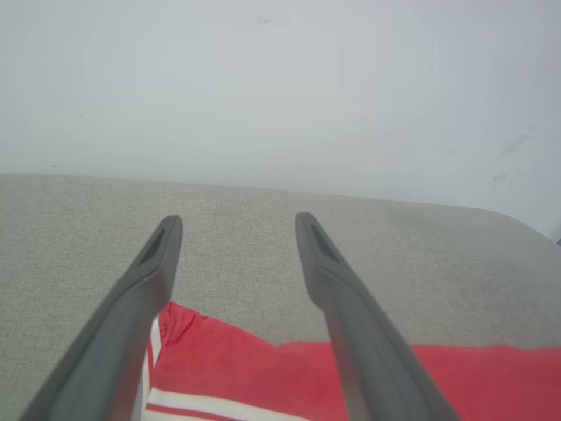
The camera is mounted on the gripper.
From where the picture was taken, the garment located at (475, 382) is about 0.26 m away.
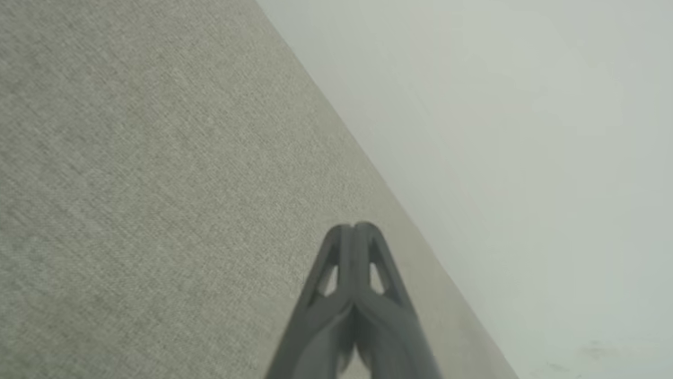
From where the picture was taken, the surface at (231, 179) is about 0.26 m away.
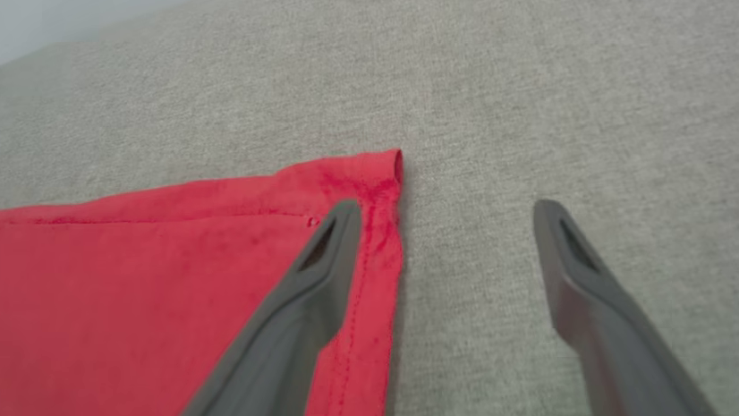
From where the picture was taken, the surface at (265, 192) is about 0.18 m away.
